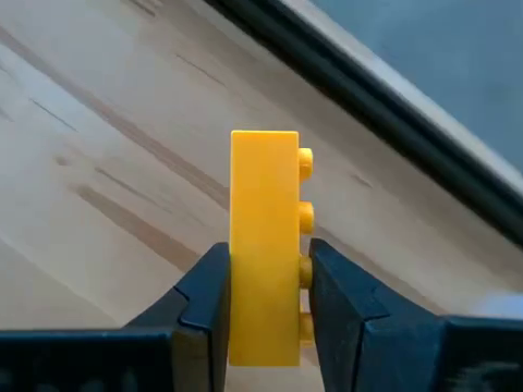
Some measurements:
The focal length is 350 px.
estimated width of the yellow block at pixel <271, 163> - 2 centimetres
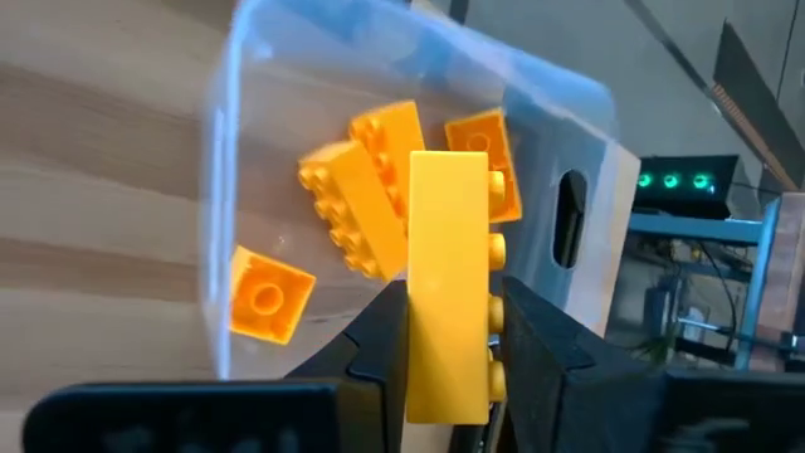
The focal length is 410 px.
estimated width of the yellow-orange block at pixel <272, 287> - 3 centimetres
